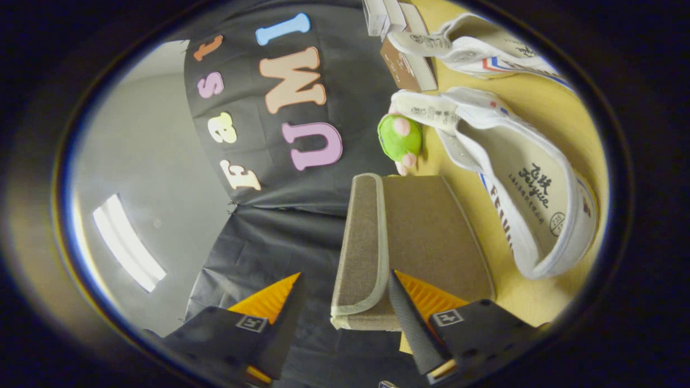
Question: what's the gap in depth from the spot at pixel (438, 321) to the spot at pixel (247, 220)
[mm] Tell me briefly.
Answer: I'd say 1246 millimeters.

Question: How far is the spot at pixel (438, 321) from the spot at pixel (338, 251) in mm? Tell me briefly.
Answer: It's about 965 millimeters.

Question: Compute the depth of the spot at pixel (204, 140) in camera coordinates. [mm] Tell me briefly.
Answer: The camera is 1089 millimeters from the spot at pixel (204, 140).

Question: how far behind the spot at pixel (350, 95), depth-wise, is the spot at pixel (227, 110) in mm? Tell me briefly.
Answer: It's 147 millimeters farther away.

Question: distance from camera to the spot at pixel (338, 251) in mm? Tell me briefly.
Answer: Maybe 968 millimeters.

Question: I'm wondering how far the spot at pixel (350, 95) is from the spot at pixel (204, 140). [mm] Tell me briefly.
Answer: Roughly 1206 millimeters.

